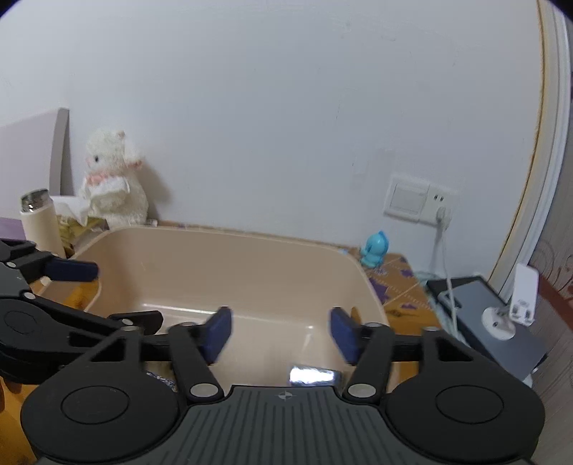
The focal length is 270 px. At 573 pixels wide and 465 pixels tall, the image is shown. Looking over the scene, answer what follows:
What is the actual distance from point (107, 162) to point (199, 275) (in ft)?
1.030

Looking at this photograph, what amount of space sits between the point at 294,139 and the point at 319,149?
0.053 m

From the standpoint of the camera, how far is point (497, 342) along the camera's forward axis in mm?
383

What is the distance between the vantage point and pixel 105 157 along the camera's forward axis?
1.289ft

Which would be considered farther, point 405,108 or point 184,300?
point 405,108

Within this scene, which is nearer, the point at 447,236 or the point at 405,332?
the point at 405,332

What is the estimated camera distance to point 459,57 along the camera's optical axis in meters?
0.351

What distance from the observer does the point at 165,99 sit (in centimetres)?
43.5

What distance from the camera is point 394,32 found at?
34.9 centimetres

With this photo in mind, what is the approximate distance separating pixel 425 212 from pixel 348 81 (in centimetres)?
31.7

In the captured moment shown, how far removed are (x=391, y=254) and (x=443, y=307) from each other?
6.56 inches

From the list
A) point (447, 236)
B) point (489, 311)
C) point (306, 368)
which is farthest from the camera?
point (447, 236)

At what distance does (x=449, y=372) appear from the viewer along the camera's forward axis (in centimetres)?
5.8

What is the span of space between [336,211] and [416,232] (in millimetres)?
194

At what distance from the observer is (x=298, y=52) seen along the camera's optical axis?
389mm

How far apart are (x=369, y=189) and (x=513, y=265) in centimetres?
50.0

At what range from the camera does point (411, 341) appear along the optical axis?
0.278ft

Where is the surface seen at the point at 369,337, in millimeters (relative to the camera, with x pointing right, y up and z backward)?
(32, -34, -97)

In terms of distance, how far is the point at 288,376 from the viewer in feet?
0.879

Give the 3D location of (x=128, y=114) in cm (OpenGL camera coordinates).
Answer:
(-34.3, 29.4, -44.5)

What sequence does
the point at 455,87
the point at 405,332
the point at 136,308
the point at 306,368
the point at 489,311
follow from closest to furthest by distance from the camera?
1. the point at 306,368
2. the point at 136,308
3. the point at 405,332
4. the point at 455,87
5. the point at 489,311

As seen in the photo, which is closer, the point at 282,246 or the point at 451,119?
the point at 282,246

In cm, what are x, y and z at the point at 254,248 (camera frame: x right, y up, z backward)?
(-3.7, 0.3, -29.8)
